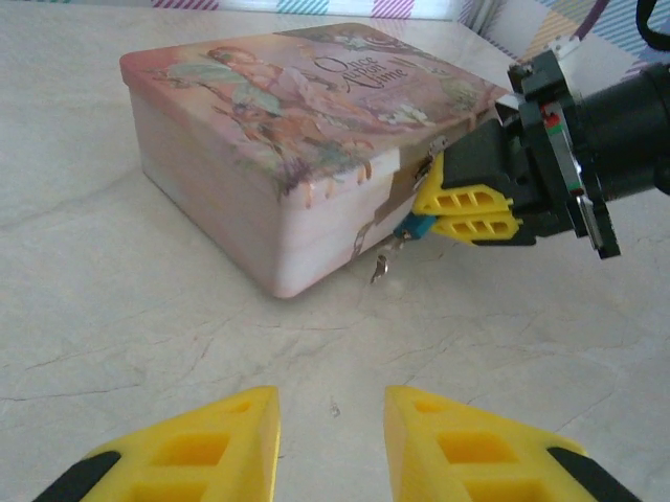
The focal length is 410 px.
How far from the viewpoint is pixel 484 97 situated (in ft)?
1.015

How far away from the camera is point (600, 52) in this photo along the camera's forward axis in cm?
65.3

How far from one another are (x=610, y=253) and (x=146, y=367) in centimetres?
25.8

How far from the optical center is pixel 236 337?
244 millimetres

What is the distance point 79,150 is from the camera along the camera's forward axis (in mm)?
318

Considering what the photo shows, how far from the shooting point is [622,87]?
195 millimetres

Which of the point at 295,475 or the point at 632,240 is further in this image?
the point at 632,240

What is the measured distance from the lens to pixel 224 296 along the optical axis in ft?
0.857

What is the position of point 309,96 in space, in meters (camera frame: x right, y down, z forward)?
(-0.013, -0.100, 0.263)

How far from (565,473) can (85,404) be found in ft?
0.708

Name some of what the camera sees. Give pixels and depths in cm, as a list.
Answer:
- padlock [418,229]: 25.5 cm

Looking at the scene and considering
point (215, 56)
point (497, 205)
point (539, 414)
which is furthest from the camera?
point (215, 56)

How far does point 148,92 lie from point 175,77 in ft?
0.064

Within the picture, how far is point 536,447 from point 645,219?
19.69 inches

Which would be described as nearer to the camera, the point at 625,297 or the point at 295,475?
the point at 295,475

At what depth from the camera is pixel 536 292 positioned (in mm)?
329

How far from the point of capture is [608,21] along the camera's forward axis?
25.04 inches

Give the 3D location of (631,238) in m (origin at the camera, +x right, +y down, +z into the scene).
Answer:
(0.308, -0.014, 0.414)
